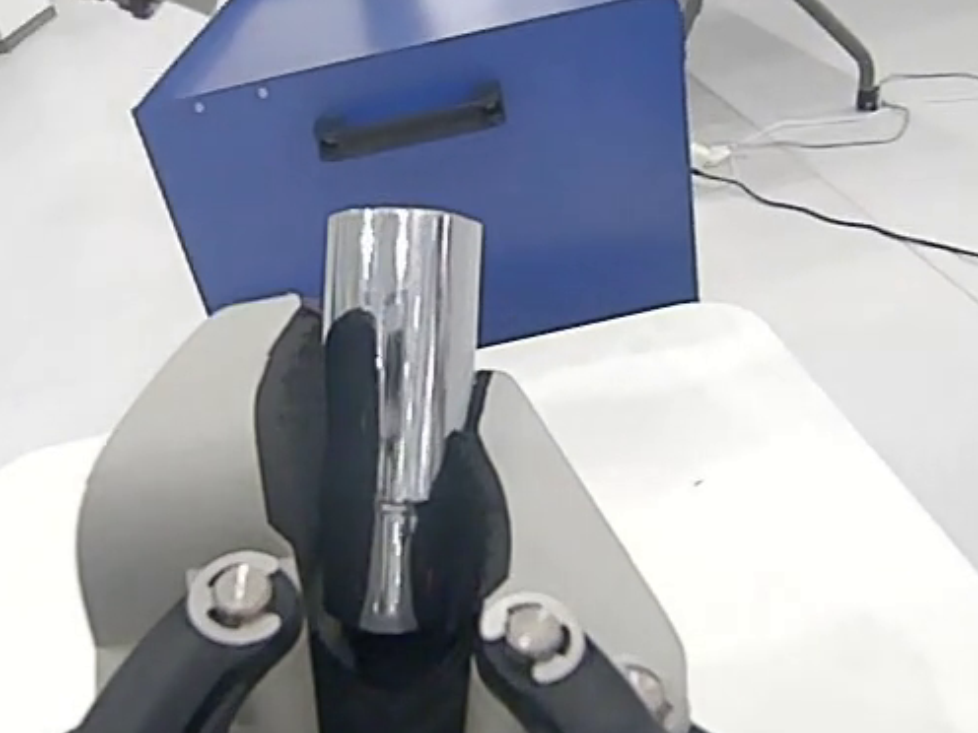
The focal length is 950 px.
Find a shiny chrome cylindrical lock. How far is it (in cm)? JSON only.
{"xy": [397, 270], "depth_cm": 11.6}
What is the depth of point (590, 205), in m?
0.73
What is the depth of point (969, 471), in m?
1.32
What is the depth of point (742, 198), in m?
2.19
